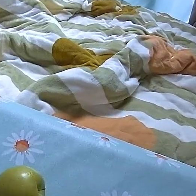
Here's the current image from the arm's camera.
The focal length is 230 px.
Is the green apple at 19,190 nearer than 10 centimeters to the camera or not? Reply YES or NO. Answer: NO
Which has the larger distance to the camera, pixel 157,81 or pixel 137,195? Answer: pixel 157,81
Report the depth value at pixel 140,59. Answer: about 70.3 centimeters
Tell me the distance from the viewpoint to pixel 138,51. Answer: about 71.1 centimeters
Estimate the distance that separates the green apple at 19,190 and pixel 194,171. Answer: about 24.6 centimeters
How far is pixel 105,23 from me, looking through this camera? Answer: about 95.3 centimeters
